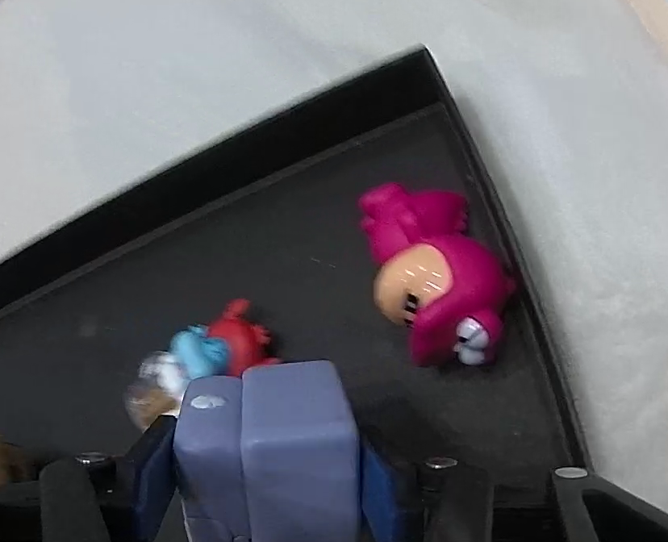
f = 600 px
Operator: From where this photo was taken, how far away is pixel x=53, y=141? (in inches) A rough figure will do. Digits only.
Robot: 13
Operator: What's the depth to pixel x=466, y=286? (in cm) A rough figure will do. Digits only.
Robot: 17
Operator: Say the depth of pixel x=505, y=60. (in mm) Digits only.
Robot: 224
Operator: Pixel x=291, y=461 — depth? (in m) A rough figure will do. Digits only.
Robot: 0.11
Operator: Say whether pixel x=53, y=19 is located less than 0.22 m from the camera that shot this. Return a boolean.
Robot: false
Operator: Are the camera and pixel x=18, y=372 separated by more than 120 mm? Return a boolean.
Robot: true
